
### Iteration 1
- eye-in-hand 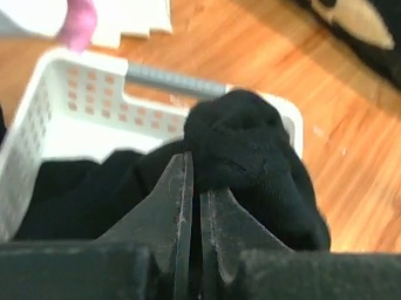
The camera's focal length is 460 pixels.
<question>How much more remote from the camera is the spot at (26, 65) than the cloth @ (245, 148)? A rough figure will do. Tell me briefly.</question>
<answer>Just about 0.31 m.</answer>
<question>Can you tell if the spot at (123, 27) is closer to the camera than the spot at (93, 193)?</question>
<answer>no</answer>
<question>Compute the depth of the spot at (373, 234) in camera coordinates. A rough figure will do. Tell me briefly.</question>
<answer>Approximately 0.43 m.</answer>
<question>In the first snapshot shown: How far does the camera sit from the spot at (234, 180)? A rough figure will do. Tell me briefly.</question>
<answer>Close to 0.12 m.</answer>

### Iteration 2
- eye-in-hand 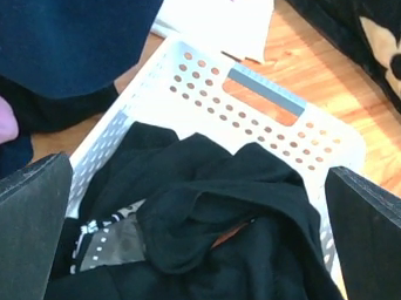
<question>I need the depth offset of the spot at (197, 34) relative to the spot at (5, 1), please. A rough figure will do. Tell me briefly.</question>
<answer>0.37 m.</answer>
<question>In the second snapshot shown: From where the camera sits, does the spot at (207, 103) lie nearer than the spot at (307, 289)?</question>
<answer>no</answer>
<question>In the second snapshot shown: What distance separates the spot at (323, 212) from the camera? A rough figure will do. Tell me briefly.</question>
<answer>Close to 0.41 m.</answer>
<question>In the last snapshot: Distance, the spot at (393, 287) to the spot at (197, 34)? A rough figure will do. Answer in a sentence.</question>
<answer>It comes to 0.47 m.</answer>
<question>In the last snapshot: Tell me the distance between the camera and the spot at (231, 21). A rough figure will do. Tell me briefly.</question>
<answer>Close to 0.57 m.</answer>
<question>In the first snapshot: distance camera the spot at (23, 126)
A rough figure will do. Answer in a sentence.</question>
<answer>The camera is 0.32 m from the spot at (23, 126).</answer>
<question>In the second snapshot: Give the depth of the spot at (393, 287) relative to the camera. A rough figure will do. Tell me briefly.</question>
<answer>Depth: 0.10 m.</answer>
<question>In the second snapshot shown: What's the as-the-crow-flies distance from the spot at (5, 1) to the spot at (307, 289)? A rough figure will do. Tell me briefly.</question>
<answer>Estimated: 0.25 m.</answer>
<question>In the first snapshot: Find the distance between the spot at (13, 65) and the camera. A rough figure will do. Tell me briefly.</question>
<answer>Estimated at 0.43 m.</answer>
